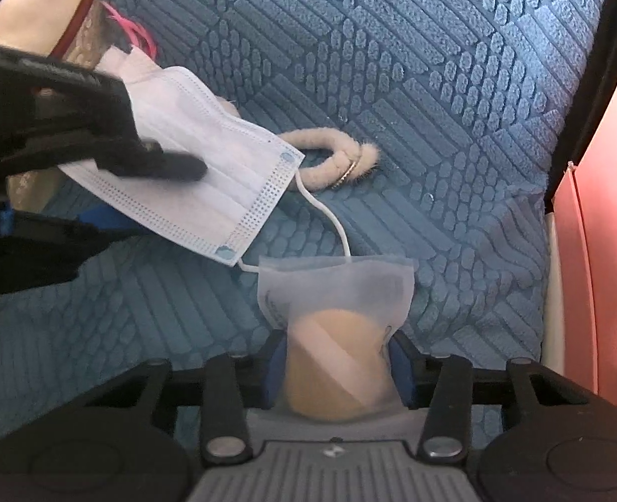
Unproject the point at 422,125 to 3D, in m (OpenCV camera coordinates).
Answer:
(0.075, -0.084, 0.228)

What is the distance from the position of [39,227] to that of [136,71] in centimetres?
15.6

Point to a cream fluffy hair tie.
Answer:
(332,162)

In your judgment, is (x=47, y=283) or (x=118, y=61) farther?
(x=118, y=61)

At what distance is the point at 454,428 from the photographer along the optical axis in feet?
0.194

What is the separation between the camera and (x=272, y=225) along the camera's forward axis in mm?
215

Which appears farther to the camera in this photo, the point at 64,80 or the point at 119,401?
the point at 64,80

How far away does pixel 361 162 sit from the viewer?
223 mm

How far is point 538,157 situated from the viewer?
20.5 centimetres

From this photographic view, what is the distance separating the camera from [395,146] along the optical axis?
23.5cm

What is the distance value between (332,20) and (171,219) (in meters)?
0.156

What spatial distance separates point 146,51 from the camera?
247 millimetres

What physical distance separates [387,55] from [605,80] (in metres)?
0.139

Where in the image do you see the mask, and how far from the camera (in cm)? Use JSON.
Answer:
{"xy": [210, 193], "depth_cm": 19.3}

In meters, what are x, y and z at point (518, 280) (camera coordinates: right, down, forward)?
(0.117, 0.016, 0.182)

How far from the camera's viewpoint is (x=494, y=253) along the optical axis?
0.192 m

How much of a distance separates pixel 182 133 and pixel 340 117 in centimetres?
11.0

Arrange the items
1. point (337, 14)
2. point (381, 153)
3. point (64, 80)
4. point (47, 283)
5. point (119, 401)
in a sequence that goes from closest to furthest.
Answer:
1. point (119, 401)
2. point (64, 80)
3. point (47, 283)
4. point (337, 14)
5. point (381, 153)

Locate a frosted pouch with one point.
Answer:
(337,292)

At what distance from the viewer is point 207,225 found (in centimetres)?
19.0
